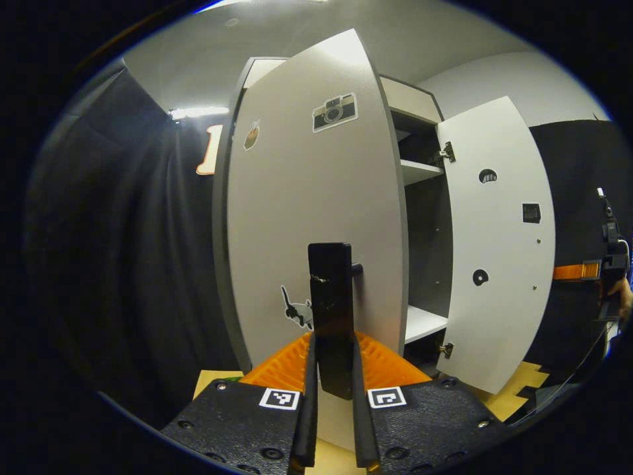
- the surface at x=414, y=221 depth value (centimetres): 51.8
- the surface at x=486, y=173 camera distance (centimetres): 27.1
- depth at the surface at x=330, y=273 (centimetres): 12.2
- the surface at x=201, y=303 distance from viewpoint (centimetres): 55.1
